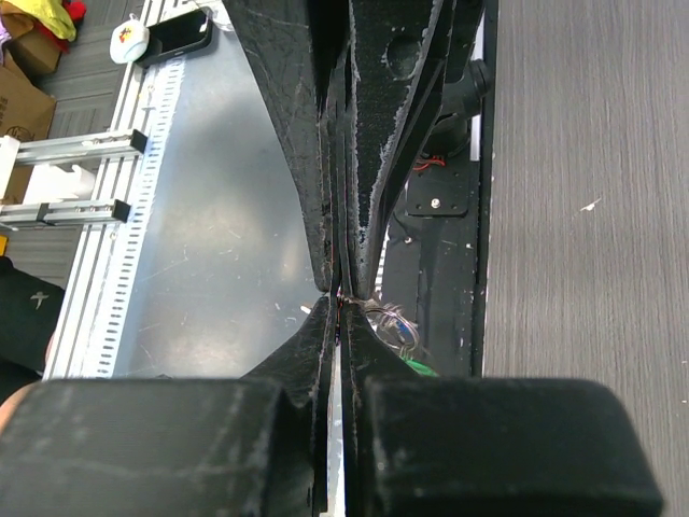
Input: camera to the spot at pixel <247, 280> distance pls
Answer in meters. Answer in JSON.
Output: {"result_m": 0.536}
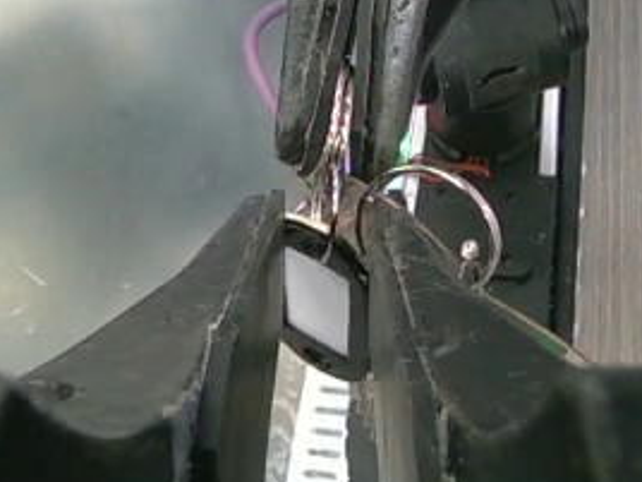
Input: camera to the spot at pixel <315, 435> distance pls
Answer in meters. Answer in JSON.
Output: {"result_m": 0.509}
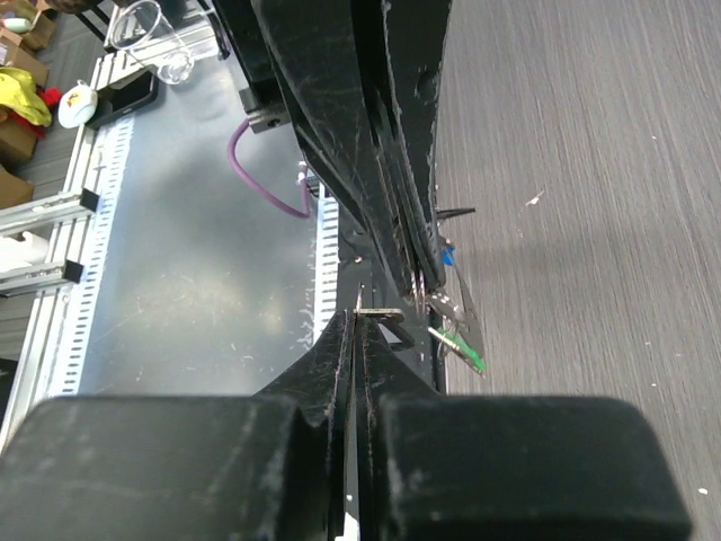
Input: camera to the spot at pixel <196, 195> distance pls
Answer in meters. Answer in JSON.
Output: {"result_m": 0.606}
